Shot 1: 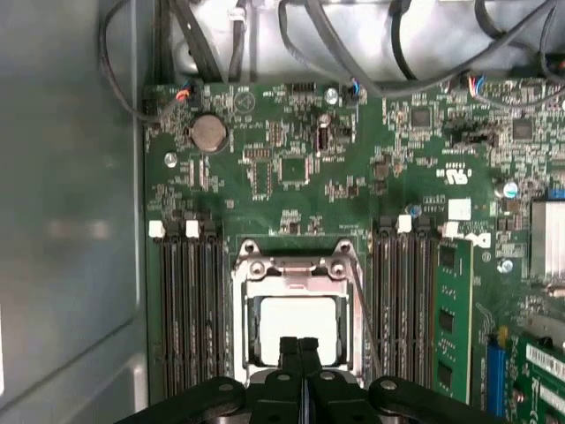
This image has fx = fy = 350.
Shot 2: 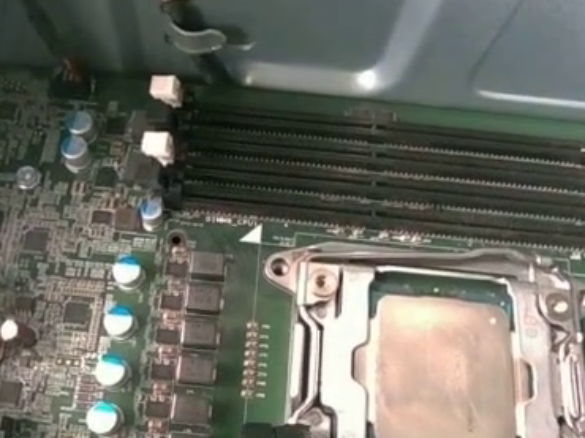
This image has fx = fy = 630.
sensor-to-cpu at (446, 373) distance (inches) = 7.0
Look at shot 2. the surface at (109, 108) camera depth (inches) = 8.0
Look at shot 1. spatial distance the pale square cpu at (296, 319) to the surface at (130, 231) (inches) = 4.2
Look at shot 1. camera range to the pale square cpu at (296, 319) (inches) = 7.8
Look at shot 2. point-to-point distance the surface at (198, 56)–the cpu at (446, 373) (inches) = 4.8
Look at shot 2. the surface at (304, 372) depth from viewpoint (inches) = 7.0
